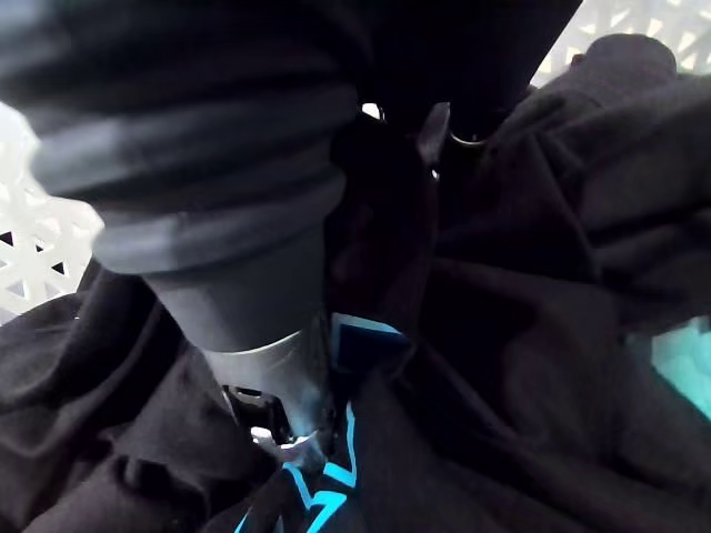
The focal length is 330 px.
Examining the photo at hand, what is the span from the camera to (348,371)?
0.086m

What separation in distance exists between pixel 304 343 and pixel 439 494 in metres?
0.048

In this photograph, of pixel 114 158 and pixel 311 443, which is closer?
pixel 114 158

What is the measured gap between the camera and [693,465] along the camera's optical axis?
0.101 metres

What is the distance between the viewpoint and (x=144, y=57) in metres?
0.040

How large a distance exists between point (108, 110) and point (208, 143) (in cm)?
1.2

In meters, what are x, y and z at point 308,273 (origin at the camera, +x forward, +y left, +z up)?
(0.064, 0.007, 0.001)

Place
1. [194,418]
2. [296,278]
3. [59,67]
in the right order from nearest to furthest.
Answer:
[59,67], [296,278], [194,418]

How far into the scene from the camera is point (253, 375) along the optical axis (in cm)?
6.7

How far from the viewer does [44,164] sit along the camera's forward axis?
1.94 inches

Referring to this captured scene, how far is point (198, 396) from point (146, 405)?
0.086 feet

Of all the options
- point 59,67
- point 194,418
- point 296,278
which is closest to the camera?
point 59,67

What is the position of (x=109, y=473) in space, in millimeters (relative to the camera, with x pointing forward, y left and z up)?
(100, 71, -59)

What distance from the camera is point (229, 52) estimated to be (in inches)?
1.74

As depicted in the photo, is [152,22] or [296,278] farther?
[296,278]

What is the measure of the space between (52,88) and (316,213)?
3.9 cm

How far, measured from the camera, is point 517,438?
3.70 inches

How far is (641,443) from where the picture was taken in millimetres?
106

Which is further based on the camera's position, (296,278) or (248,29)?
(296,278)

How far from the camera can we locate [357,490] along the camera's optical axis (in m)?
0.077

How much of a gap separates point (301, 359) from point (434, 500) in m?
0.046

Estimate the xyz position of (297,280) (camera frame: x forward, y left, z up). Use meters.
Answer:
(0.063, 0.009, 0.000)

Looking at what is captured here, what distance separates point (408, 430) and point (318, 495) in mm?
26
